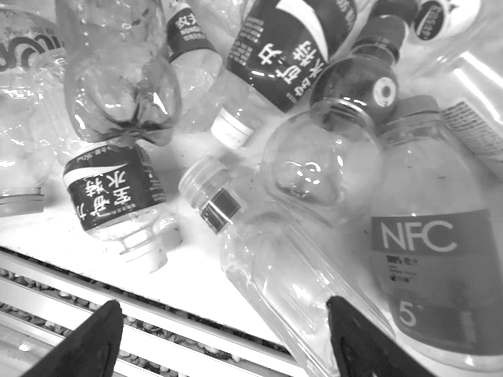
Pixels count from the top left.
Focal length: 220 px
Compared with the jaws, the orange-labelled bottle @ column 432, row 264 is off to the right.
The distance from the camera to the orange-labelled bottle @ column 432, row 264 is 134 mm.
